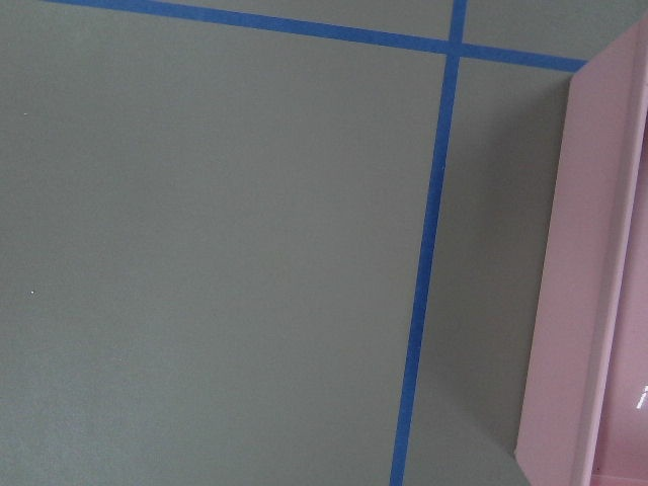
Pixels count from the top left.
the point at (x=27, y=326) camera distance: 13.5 inches
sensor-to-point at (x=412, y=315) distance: 13.7 inches
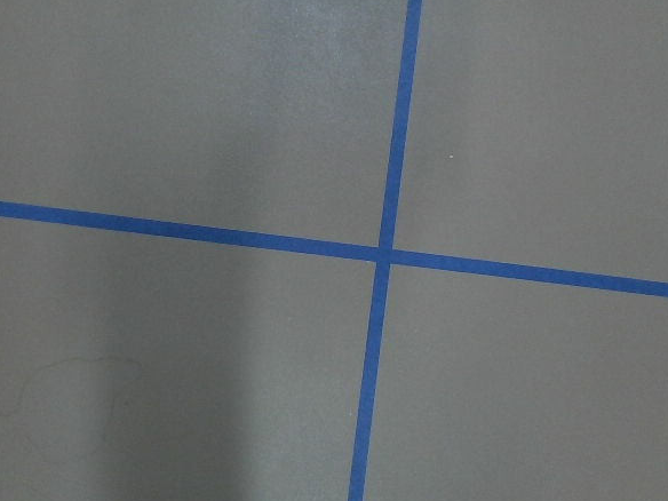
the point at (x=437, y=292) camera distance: 14.5 inches
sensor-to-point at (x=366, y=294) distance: 14.4 inches
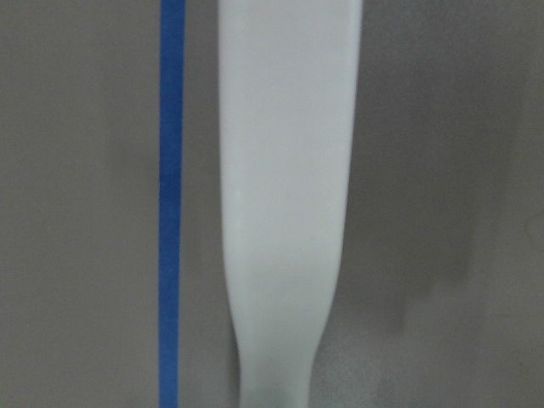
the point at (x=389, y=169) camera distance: 6.6 inches
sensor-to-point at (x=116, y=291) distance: 7.6 inches
